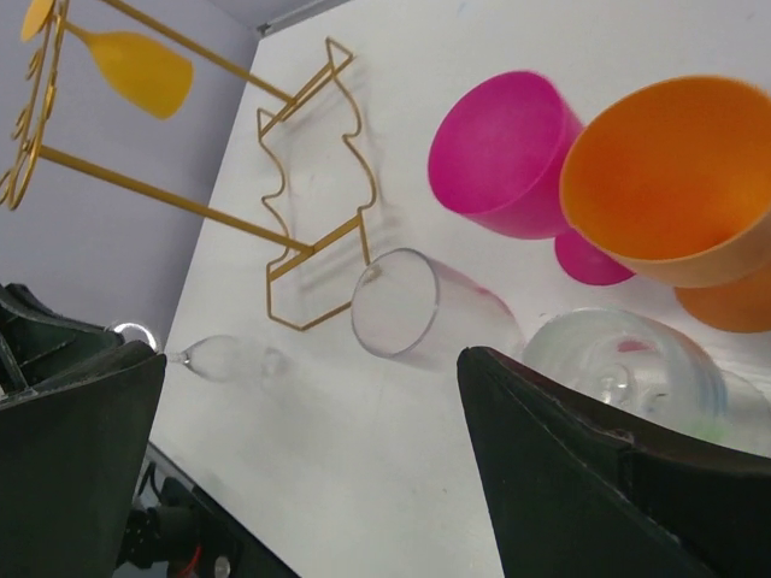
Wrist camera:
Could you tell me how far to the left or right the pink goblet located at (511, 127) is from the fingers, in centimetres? Right by 12 cm
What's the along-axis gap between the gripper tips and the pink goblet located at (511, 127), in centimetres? Roughly 20 cm
